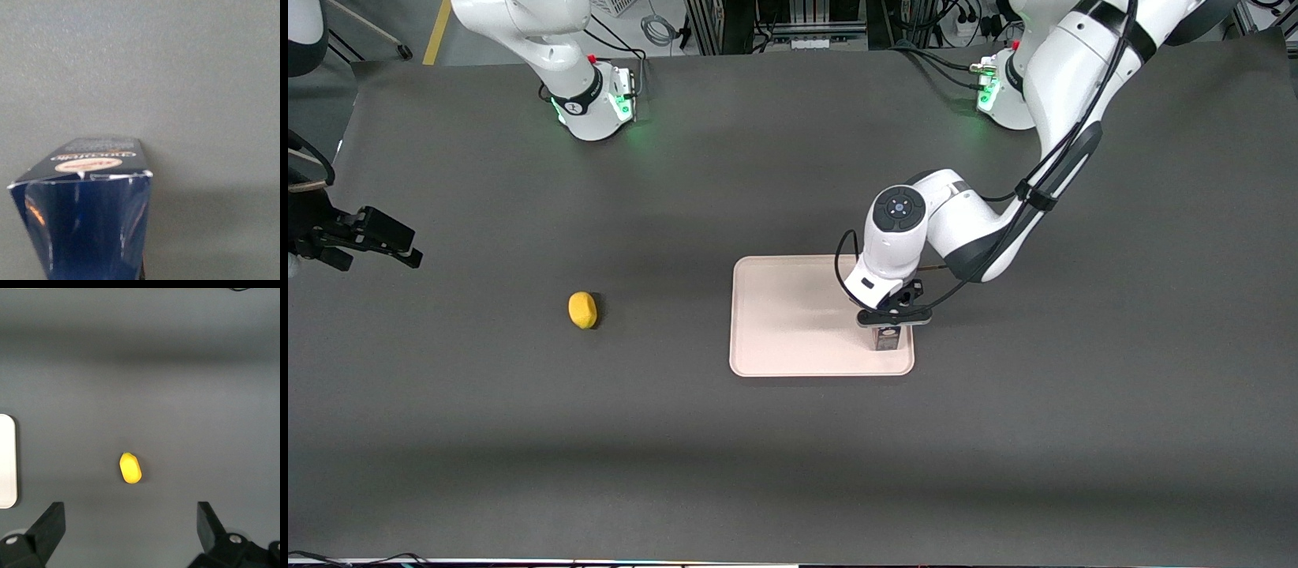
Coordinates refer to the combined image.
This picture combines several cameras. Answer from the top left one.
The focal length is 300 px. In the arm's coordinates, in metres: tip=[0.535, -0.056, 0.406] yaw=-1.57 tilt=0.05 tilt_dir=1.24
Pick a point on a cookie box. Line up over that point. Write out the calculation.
Cookie box: pixel (88, 249)
Where the gripper would land: (109, 234)
Gap right in the image: about 0.005 m (measured parallel to the ground, though from here the point appears left of the landing spot)
Gap up in the image: about 0.042 m (measured parallel to the ground, though from here the point appears below the landing spot)
Image right, in the arm's axes = (cos(yaw), sin(yaw)) = (cos(-1.57), sin(-1.57)) = (0.001, -1.000)
Image up, in the arm's axes = (-sin(yaw), cos(yaw)) = (1.000, 0.001)
Move = gap right * image right + gap up * image up = 0.005 * (0.001, -1.000) + 0.042 * (1.000, 0.001) = (0.042, -0.005) m
Target = tip + move = (0.535, -0.056) + (0.042, -0.005) = (0.577, -0.061) m
Length of the move = sqrt(0.042^2 + (-0.005)^2) = 0.042 m
Lined up already (within 0.02 m)? 0.042 >= 0.02, so no
